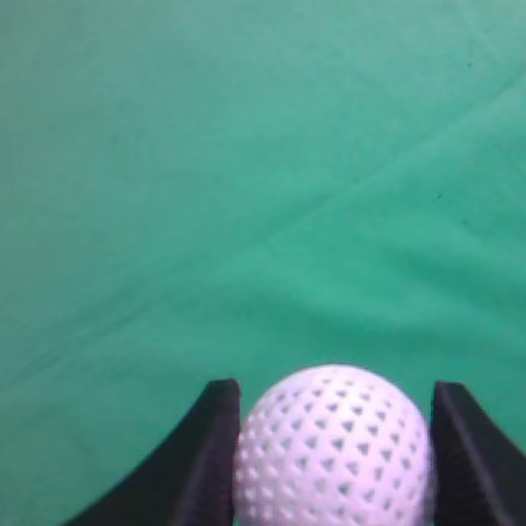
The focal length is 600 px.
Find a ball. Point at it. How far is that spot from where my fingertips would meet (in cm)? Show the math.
Where the fingertips would meet: at (340, 428), depth ≈ 12.0 cm
Ball: at (335, 486), depth ≈ 9.6 cm
Ahead = object depth - fingertip depth = 9.6 - 12.0 = -2.4 cm
Right of the fingertips ≈ -0.1 cm
Down from the fingertips ≈ 0.3 cm
Total distance = √(ahead² + right² + down²) = √((-2.4)² + (-0.1)² + 0.3²) = 2.4 cm
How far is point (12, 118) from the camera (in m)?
0.247
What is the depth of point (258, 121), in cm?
25.7
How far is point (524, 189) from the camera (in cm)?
26.6
